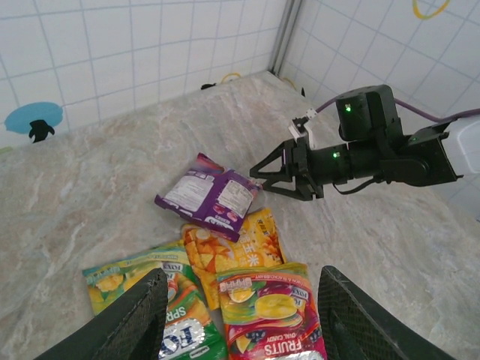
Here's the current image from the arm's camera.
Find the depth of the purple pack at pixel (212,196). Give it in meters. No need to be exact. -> 0.46 m.
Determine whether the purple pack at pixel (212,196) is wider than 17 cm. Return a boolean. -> False
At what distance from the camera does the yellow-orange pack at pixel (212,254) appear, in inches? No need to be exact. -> 16 in.
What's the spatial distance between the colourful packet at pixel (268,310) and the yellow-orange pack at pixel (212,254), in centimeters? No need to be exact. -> 11 cm.
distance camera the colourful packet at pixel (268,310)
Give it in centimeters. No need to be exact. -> 37 cm.
